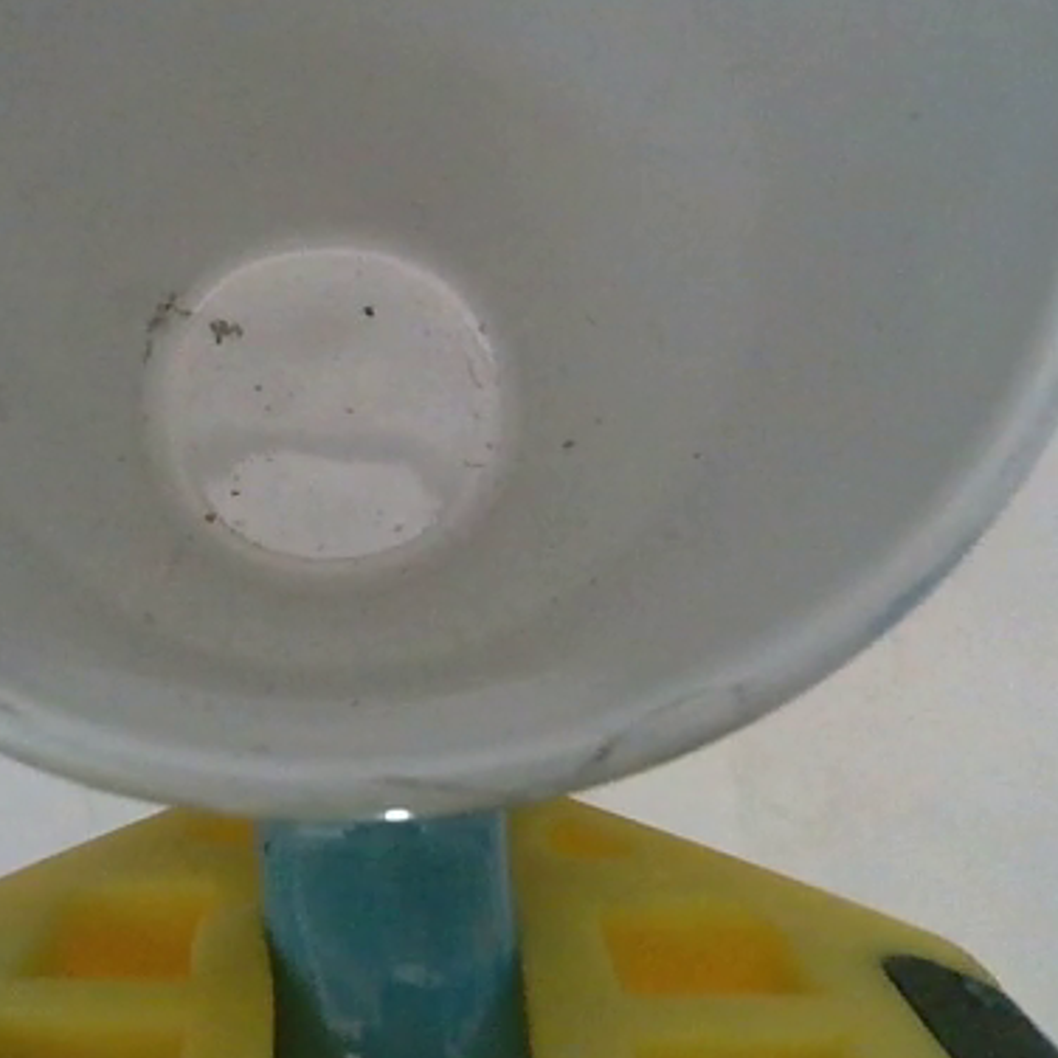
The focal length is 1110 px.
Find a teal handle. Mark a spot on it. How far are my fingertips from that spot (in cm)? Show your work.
Where the fingertips would meet: pixel (409, 831), depth ≈ 9.4 cm
Teal handle: pixel (384, 958), depth ≈ 6.2 cm
Ahead = object depth − fingertip depth = 6.2 − 9.4 = -3.2 cm
Right of the fingertips ≈ -0.2 cm
Down from the fingertips ≈ -0.4 cm
Total distance = √(ahead² + right² + down²) = √((-3.2)² + (-0.2)² + (-0.4)²) = 3.2 cm
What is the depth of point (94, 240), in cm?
11.5
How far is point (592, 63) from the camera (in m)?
0.102
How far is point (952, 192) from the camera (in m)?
0.069
